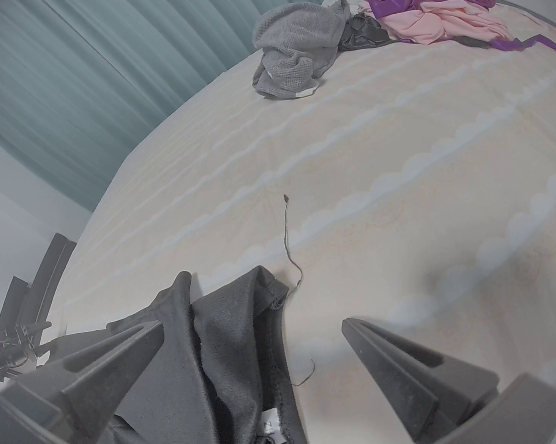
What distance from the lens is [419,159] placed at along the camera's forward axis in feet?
0.424

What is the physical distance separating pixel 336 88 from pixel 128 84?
1.610 metres

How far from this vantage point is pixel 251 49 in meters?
1.066

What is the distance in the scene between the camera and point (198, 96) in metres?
0.796

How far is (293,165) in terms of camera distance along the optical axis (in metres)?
0.187

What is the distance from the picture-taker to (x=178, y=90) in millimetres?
1151

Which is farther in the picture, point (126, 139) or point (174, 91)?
point (126, 139)

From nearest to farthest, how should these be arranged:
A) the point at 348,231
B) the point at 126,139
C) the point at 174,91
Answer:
the point at 348,231
the point at 174,91
the point at 126,139

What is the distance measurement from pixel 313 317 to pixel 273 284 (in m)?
0.031

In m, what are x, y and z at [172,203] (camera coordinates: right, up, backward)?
(-0.159, 0.030, -0.270)

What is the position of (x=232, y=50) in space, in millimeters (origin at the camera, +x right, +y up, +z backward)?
(-259, 1153, -1044)

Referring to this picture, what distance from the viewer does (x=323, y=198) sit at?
15.1 cm

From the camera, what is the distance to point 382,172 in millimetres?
139

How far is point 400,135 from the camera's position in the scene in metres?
0.148

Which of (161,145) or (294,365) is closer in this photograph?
(294,365)

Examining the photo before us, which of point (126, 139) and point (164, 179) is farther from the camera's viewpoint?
point (126, 139)

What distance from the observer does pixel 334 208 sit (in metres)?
0.142

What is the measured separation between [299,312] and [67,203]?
2.795m

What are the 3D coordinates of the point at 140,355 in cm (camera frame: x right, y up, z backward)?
(-5.5, -5.6, -5.9)

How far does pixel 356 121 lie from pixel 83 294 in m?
0.572

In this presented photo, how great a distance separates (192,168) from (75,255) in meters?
0.739

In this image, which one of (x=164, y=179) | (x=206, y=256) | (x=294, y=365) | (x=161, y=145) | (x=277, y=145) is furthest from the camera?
(x=161, y=145)

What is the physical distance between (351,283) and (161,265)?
0.199 metres
